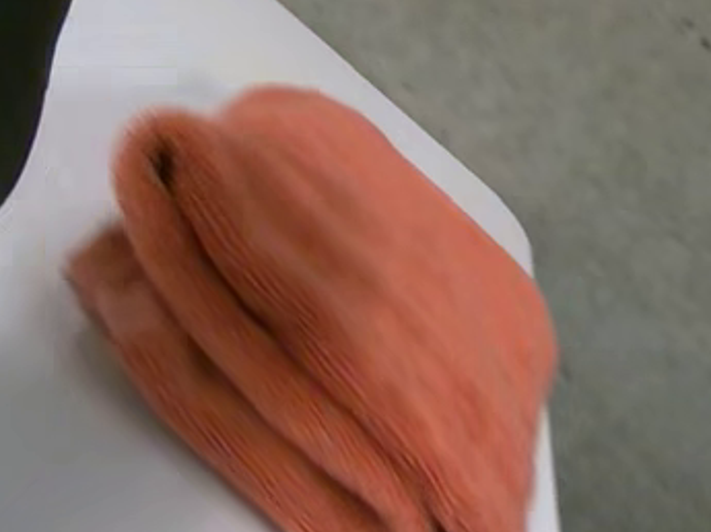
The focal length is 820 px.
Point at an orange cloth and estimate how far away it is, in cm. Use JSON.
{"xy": [336, 376], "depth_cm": 24.1}
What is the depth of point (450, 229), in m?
0.391
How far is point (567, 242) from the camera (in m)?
0.720
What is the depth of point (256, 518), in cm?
26.2
